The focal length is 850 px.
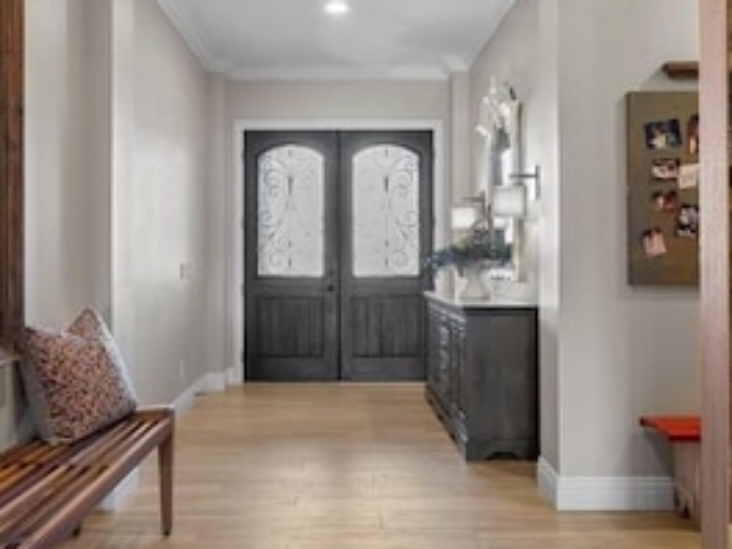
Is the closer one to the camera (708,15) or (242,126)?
(708,15)

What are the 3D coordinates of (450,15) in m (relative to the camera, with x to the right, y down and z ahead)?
(0.57, -1.78, 5.78)

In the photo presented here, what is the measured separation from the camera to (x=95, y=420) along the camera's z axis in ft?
9.91

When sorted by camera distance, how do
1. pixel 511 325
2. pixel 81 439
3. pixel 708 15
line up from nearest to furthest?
pixel 708 15 < pixel 81 439 < pixel 511 325

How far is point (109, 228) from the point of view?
3.64 metres

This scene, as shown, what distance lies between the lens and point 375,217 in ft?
25.2

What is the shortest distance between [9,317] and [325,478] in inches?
76.7

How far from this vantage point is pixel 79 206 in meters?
3.51

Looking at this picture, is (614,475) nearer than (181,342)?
Yes

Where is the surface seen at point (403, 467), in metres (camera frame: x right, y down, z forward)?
(0.19, 0.99, 4.45)

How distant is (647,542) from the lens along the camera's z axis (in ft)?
10.8

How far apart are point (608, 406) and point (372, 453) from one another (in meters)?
1.54

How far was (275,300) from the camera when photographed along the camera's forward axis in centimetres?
766

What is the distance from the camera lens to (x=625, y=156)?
3.68m

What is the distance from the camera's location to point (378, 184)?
769cm

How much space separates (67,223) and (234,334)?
4.11 metres

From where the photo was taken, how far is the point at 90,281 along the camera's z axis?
3595mm

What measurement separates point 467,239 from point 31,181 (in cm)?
361

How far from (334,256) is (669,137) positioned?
431cm

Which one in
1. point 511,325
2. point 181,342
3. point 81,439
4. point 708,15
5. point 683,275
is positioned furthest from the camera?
point 181,342

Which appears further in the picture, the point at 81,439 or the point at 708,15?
the point at 81,439

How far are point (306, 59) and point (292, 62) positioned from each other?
152 mm

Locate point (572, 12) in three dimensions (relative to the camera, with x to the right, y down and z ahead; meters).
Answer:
(0.89, -1.14, 3.67)
